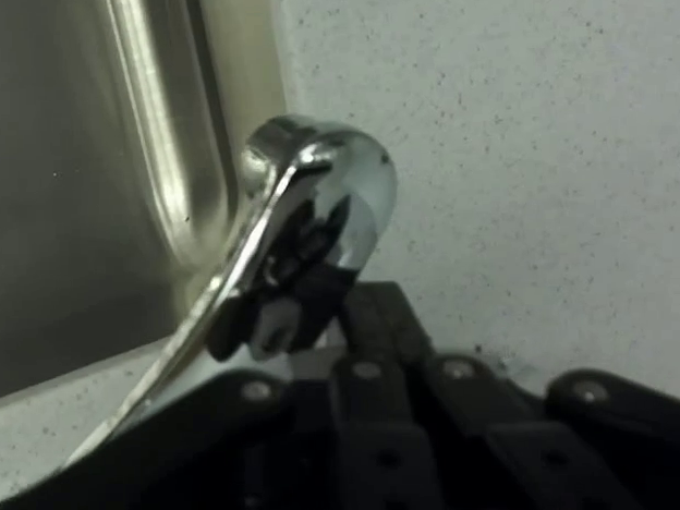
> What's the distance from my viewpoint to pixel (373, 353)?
136mm.
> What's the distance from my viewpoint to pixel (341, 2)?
304mm.
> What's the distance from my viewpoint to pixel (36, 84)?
387mm.
